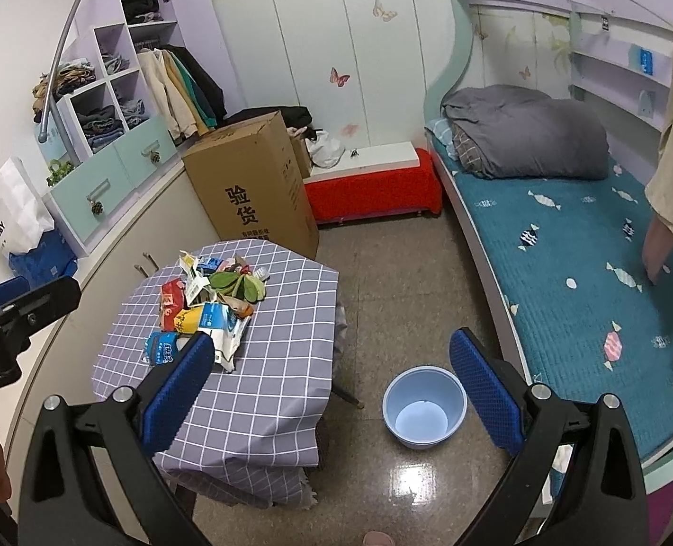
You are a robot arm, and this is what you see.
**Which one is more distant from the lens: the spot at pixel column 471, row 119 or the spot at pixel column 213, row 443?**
Seen from the camera, of the spot at pixel column 471, row 119 and the spot at pixel column 213, row 443 the further one is the spot at pixel column 471, row 119.

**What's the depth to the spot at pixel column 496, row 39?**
Seen from the camera, the spot at pixel column 496, row 39 lies at a depth of 113.6 cm.

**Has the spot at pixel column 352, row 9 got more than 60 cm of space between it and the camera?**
yes

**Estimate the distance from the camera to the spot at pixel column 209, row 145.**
The spot at pixel column 209, row 145 appears at a camera distance of 113.2 cm.

